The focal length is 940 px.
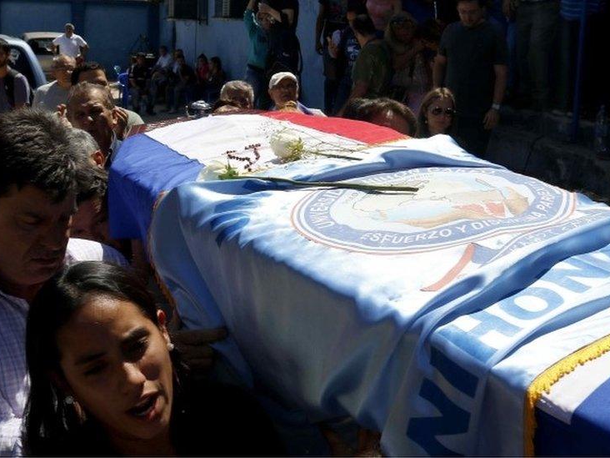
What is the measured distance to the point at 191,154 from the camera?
313 centimetres

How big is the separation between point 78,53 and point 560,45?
472 inches

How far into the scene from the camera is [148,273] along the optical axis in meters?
3.08

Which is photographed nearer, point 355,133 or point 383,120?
point 355,133

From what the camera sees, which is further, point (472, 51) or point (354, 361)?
point (472, 51)

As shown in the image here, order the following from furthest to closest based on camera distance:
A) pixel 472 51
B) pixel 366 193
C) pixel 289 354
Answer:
pixel 472 51 > pixel 366 193 > pixel 289 354

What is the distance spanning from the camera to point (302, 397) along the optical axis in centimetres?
201

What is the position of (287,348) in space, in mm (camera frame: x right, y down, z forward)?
(-39, 258, 2044)

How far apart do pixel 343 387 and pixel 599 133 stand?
15.5ft

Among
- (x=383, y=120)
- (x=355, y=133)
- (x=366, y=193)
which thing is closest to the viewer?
(x=366, y=193)

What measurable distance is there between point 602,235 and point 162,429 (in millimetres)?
989

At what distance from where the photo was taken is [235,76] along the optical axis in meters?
16.0

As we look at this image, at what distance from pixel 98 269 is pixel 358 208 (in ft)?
2.37

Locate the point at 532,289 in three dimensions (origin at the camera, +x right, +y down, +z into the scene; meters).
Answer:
(0.43, 0.11, 1.75)

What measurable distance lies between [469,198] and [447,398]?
79cm

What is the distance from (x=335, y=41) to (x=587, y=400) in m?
7.81

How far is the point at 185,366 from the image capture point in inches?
75.3

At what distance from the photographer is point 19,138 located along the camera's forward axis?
6.73 feet

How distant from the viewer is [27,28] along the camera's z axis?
25.3 metres

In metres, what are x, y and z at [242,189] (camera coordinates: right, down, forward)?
(-0.17, -0.10, 2.53)

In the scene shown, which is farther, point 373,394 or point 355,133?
point 355,133

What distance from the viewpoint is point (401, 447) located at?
1671 millimetres

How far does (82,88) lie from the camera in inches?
165
